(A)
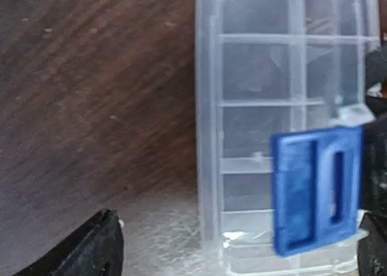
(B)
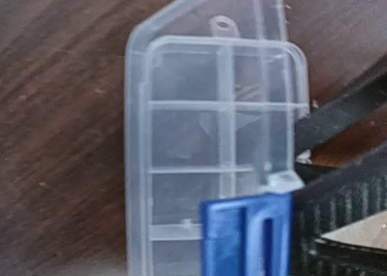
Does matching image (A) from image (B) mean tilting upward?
no
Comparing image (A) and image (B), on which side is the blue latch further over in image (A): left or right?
right
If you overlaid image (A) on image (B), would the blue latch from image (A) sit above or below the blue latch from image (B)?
above
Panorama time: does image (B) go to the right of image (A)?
yes
